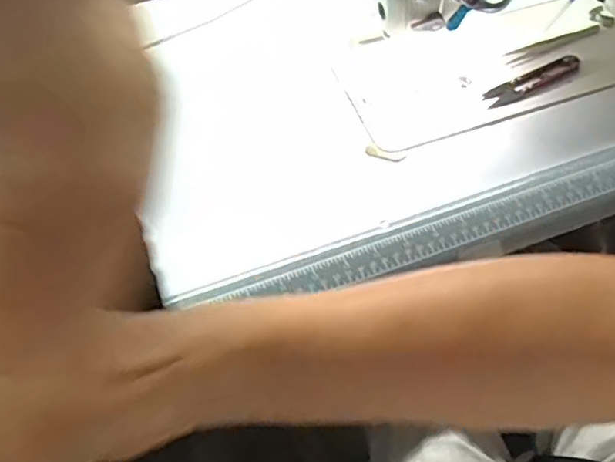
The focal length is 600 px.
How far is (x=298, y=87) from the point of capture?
2.125ft

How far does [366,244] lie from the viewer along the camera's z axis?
470mm

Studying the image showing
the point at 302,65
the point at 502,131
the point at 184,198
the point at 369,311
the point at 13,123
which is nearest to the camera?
the point at 13,123

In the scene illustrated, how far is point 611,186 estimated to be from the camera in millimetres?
481

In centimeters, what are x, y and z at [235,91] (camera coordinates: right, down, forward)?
(-8.2, -16.6, 72.6)

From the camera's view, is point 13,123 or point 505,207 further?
point 505,207

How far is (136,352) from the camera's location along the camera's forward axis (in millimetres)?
202

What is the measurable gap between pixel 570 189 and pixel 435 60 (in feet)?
0.77

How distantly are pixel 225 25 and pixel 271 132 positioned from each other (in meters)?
0.26

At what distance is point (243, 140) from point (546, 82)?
0.31 metres

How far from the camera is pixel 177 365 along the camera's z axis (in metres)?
0.20

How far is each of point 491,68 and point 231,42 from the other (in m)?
0.35

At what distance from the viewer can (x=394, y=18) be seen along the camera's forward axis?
51.7 centimetres

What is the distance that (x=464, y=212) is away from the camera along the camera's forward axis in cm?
47.6

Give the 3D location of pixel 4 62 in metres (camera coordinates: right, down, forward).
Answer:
(-0.053, -0.030, 0.118)

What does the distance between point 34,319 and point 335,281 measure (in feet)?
1.17

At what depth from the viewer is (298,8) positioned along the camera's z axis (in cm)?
78.6

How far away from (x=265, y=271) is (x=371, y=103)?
220 mm

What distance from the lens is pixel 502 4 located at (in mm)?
681

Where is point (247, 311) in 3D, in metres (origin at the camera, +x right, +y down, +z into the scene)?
(-0.020, 0.028, 0.220)

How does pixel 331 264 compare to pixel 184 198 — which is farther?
pixel 184 198

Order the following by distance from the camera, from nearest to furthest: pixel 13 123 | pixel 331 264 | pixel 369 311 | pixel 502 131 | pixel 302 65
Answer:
pixel 13 123 < pixel 369 311 < pixel 331 264 < pixel 502 131 < pixel 302 65

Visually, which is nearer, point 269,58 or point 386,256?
point 386,256
